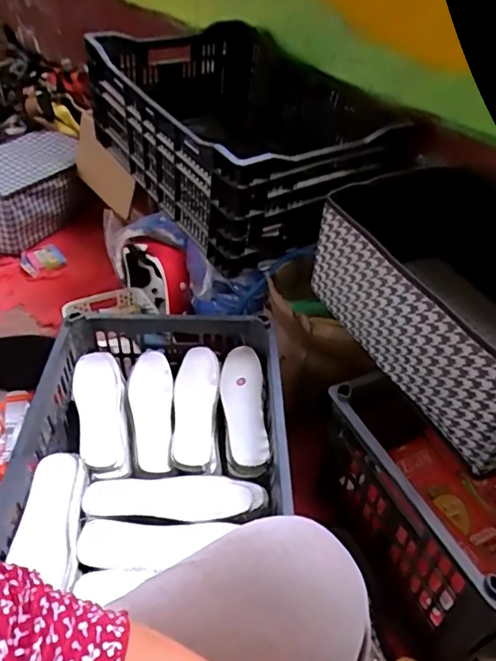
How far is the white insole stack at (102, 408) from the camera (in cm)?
81.4
